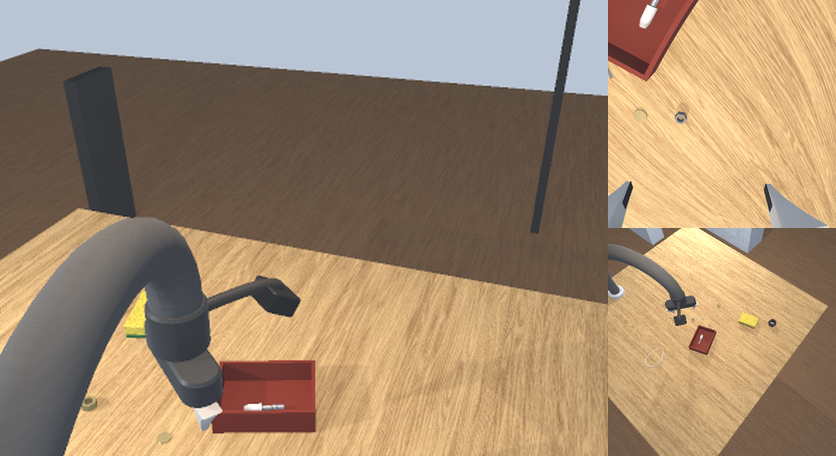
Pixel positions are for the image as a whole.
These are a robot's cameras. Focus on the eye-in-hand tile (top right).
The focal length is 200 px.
Input: How far ahead of the fingertips, in the direction they point, is the plug near [652, 8]?
1: 0.026 m 2: 0.108 m 3: 0.053 m
Output: 2
Input: How far ahead of the fingertips, in the direction they point, is the tray near [620, 17]?
1: 0.121 m 2: 0.223 m
Output: 1
Input: How far ahead of the fingertips, in the direction they point, is the coin near [640, 116]?
1: 1.032 m 2: 0.251 m 3: 0.509 m 4: 0.124 m
Output: 4
Input: How far ahead of the fingertips, in the direction they point, is the nut near [679, 120]?
1: 0.064 m 2: 0.122 m
Output: 2
Input: On which side, left or right, of the fingers is the coin near [640, 116]?
1: left 2: right
Output: 1
Input: sideways offset the plug near [652, 8] vs gripper
1: right 0.046 m 2: left 0.046 m
Output: 2
Input: what sideways move puts the gripper in line with the nut near [679, 120]?
1: right 0.028 m 2: left 0.028 m
Output: 2
